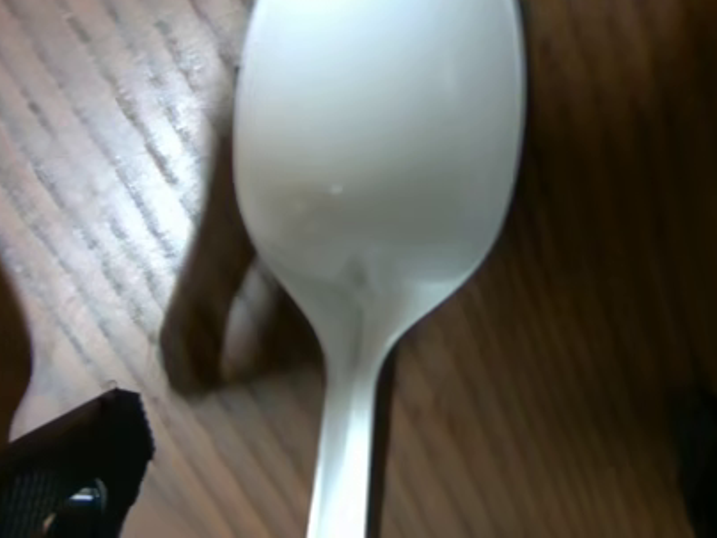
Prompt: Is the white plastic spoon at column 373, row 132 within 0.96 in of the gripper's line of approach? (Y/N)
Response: N

